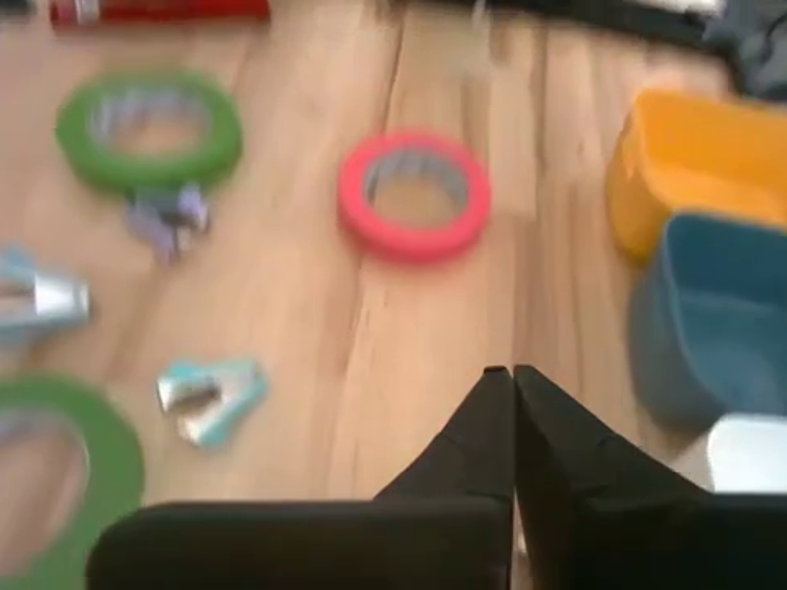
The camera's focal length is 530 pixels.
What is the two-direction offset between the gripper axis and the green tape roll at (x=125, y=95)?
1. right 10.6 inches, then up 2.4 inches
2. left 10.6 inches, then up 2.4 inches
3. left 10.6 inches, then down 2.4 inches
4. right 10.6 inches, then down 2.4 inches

2

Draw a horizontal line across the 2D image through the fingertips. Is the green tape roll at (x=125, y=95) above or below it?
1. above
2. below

1

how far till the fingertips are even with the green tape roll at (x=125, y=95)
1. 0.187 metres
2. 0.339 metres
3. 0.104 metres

2

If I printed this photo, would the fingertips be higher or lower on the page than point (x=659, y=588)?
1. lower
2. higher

2

